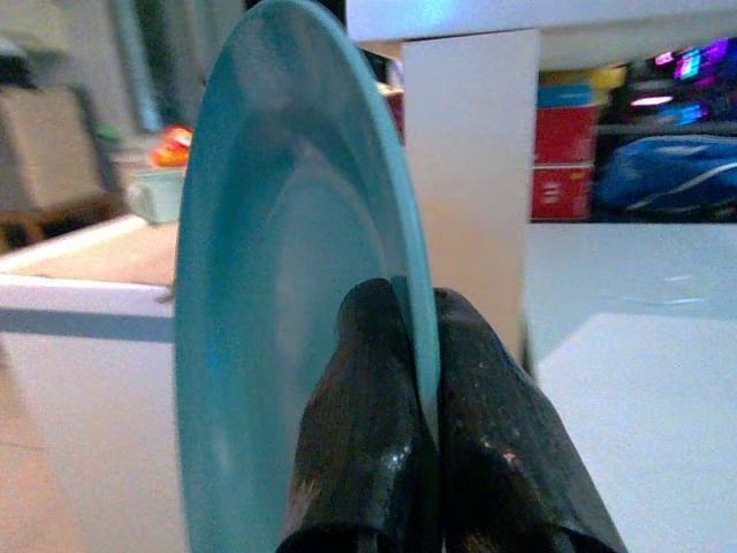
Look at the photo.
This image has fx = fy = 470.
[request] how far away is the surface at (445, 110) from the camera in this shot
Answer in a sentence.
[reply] The surface at (445, 110) sits 32.0 centimetres from the camera.
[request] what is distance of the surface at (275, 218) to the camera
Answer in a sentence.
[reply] Measured from the camera, the surface at (275, 218) is 16.7 centimetres away.
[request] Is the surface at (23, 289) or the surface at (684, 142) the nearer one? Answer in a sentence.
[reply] Depth-wise, of the surface at (23, 289) and the surface at (684, 142), the nearer is the surface at (23, 289).
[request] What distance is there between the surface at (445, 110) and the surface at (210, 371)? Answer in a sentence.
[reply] The surface at (210, 371) lies at a distance from the surface at (445, 110) of about 22.9 centimetres.
